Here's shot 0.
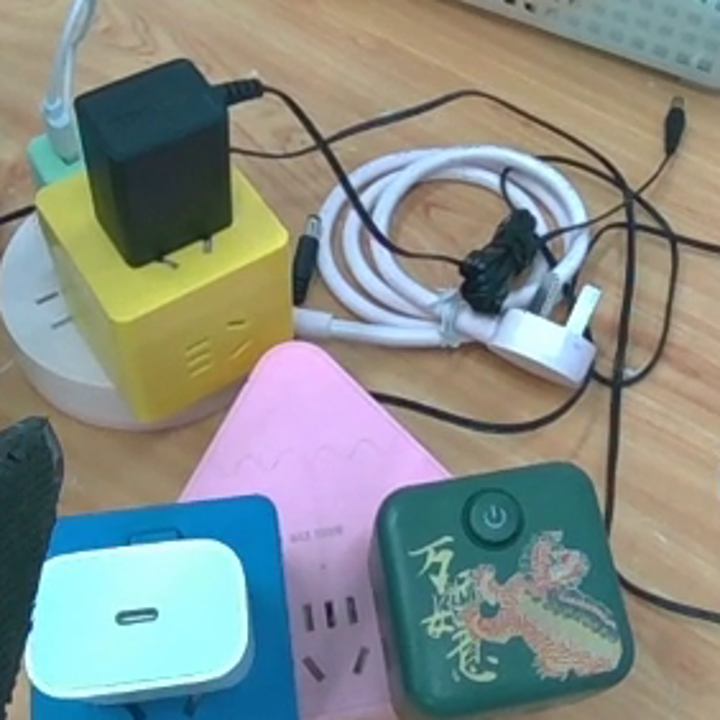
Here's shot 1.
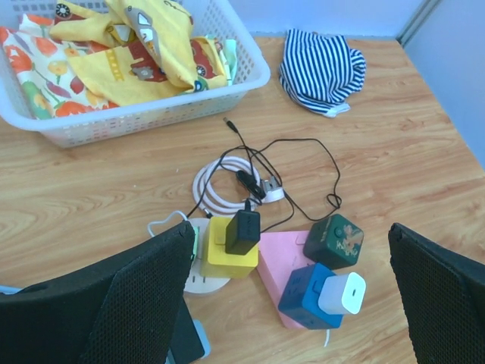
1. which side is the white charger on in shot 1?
Right
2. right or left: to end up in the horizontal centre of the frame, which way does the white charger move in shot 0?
Right
